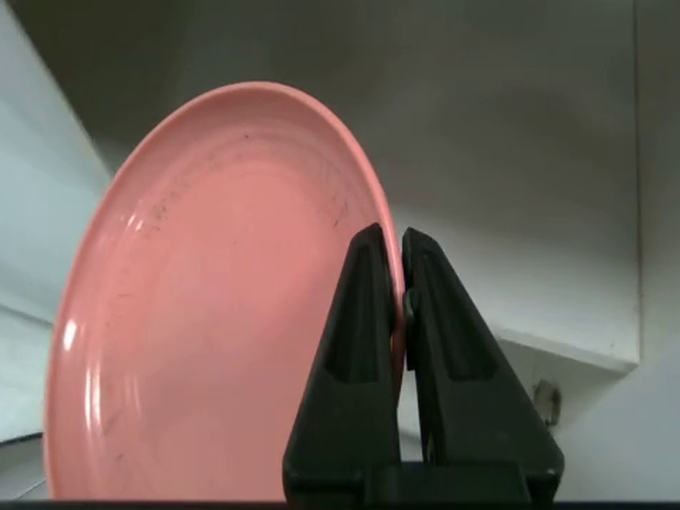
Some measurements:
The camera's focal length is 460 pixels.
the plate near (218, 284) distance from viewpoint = 16.6 centimetres.
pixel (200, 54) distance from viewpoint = 48.5 centimetres.
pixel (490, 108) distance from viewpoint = 40.7 centimetres.
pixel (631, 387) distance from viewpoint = 30.0 centimetres.
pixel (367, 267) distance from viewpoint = 10.1 centimetres.
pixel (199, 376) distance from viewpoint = 16.3 centimetres.
